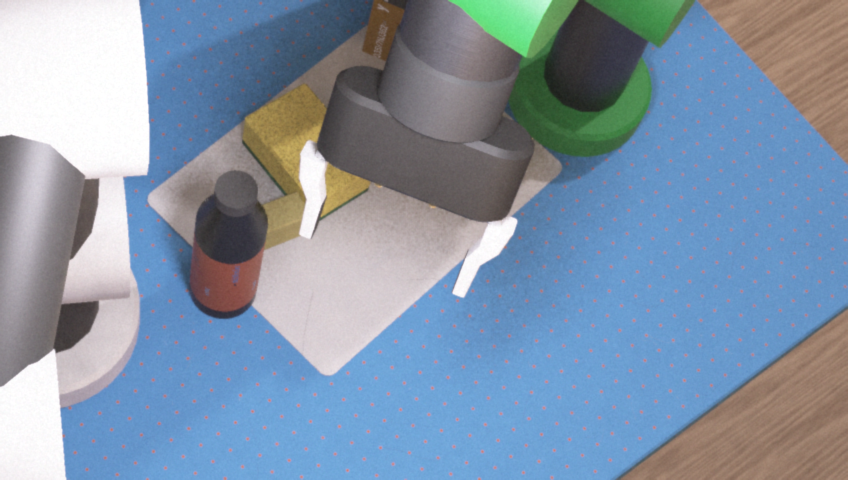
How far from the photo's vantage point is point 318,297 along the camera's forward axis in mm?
1314

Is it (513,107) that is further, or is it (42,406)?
(513,107)

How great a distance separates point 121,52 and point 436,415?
1.872ft

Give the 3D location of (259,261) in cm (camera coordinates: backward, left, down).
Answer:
(-123.3, 12.1, 1.6)

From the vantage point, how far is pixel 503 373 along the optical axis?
1312 millimetres

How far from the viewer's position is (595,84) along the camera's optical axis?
1.35m

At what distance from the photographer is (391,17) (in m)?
1.37

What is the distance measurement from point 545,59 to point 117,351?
0.44 m

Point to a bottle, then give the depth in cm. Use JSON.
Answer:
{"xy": [228, 247], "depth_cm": 118.7}

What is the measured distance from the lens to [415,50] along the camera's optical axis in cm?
91.3

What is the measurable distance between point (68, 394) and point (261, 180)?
0.804ft

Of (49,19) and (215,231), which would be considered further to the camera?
(215,231)

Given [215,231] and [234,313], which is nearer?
[215,231]

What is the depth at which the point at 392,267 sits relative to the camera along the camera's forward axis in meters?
1.34

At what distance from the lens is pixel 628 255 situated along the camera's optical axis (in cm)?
137.8

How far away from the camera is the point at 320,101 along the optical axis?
134.8 cm

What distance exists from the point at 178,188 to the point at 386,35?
216mm

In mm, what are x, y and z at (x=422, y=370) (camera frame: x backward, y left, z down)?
(-1302, 1, 102)
